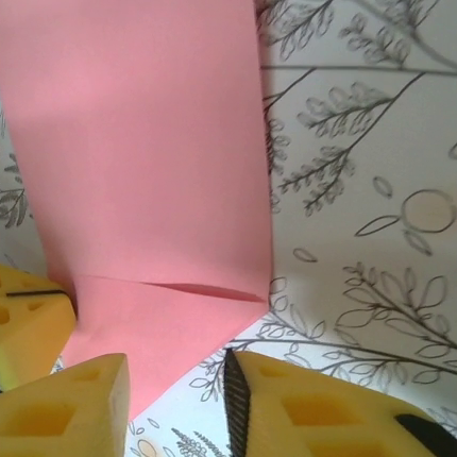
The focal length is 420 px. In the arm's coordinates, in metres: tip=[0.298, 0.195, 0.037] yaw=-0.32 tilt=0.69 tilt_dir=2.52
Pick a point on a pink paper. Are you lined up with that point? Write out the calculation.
Pink paper: pixel (124, 57)
Where the gripper would land if it went straight down: (240, 320)
Offset right in the image ≈ -0.036 m
Offset up in the image ≈ 0.071 m
Image right, in the arm's axes = (cos(yaw), sin(yaw)) = (cos(-0.32), sin(-0.32)) = (0.949, -0.315)
Image up, in the arm's axes = (-sin(yaw), cos(yaw)) = (0.315, 0.949)
Move = offset right × image right + offset up × image up = -0.036 × (0.949, -0.315) + 0.071 × (0.315, 0.949) = (-0.012, 0.079) m
New position = tip + move = (0.298, 0.195) + (-0.012, 0.079) = (0.286, 0.274) m
Length of the move = √((-0.012)² + 0.079²) = 0.080 m
Lined up (within 0.02 m)? 0.080 ≥ 0.02, so no
